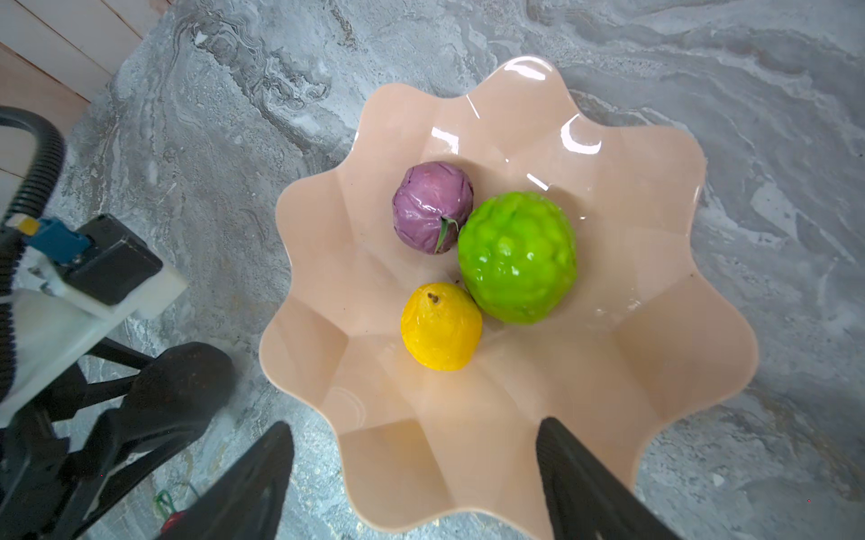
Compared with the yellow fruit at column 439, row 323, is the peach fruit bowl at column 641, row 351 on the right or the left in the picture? Right
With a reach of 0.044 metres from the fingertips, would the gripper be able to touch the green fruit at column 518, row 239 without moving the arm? No
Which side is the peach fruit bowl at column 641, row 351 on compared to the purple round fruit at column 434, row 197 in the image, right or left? Right
